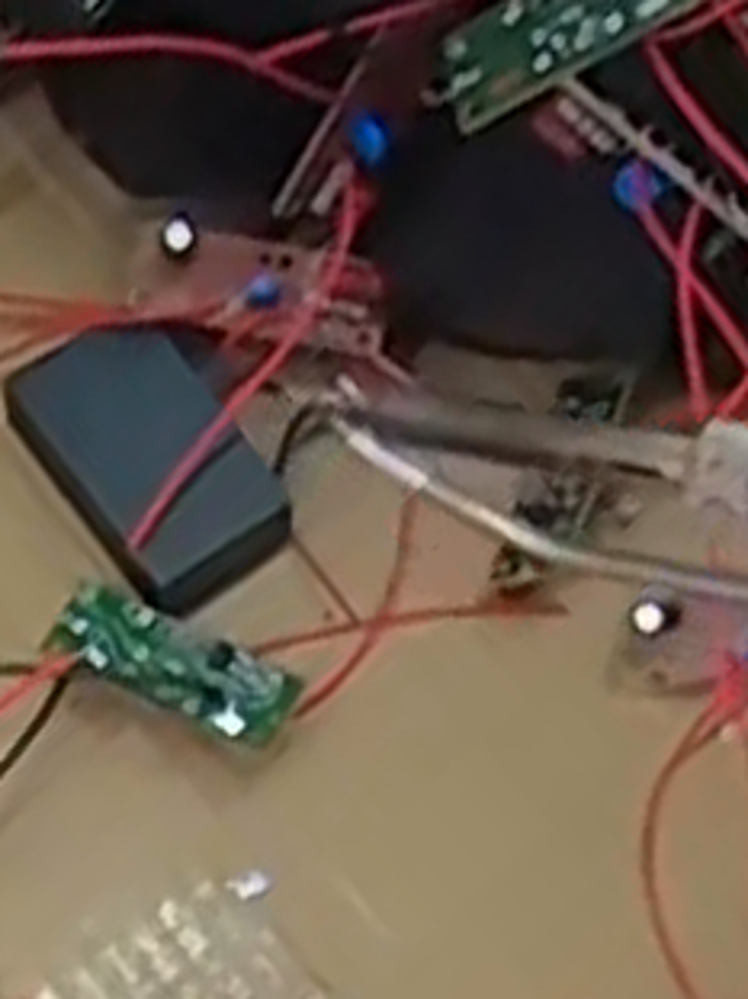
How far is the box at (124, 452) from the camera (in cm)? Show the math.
Edges: (61, 345), (237, 582)
Real span ≈ 5.2 cm
Span in pixels = √((237 − 61)² + (582 − 345)²) = 295 px
Focal length ≈ 2240 px
Distance from the camera = focal length × real span / span in pixels = 2240 × 5.2 / 295 = 39.5 cm
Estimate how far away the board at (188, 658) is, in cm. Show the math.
Edges: (63, 608), (288, 721)
Real span ≈ 4.2 cm
Span in pixels = √((288 − 63)² + (721 − 608)²) = 252 px
Distance from the camera = focal length × real span / span in pixels = 2240 × 4.2 / 252 = 37.3 cm
